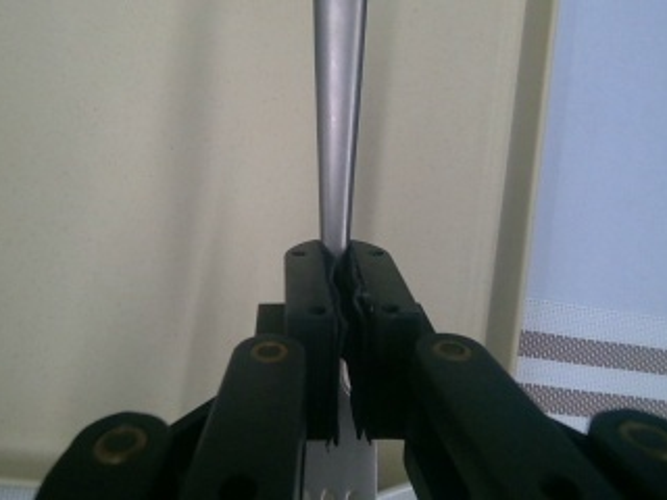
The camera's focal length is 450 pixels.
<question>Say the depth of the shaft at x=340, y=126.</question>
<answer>8.8 cm</answer>
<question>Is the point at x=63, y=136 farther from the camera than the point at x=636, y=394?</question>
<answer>no</answer>
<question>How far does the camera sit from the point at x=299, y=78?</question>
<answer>18.2 cm</answer>
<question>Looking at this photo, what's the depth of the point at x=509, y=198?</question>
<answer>19.4 cm</answer>
